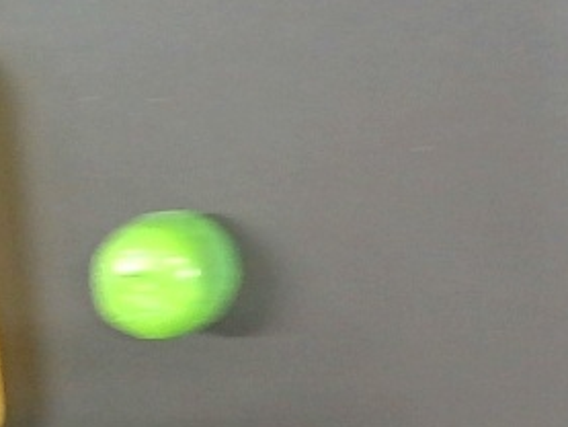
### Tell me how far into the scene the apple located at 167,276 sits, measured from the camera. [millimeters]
445 mm

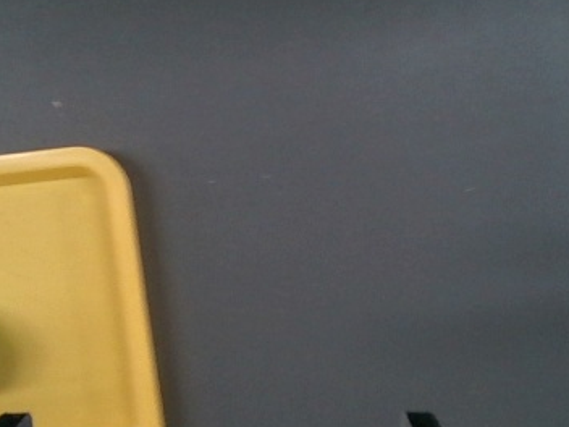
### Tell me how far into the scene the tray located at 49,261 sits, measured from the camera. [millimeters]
488 mm

